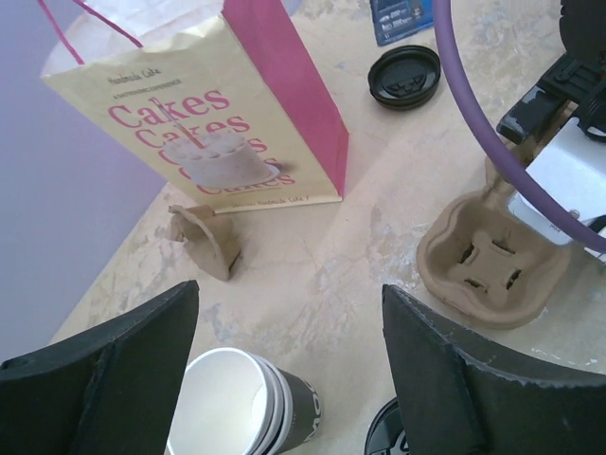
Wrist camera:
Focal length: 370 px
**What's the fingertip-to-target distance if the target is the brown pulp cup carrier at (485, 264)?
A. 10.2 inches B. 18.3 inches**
A

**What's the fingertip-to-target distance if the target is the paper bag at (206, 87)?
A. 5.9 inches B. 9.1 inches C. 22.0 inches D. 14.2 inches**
B

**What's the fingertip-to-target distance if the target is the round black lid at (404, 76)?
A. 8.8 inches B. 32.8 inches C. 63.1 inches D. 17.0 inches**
D

